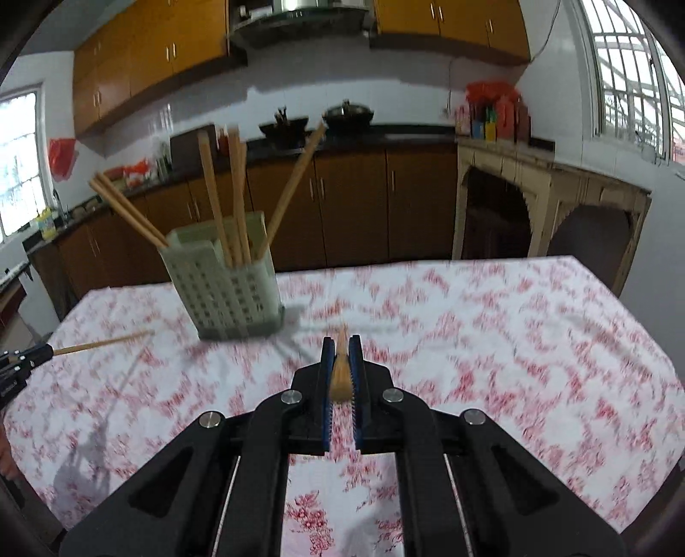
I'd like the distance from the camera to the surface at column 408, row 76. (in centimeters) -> 144.7
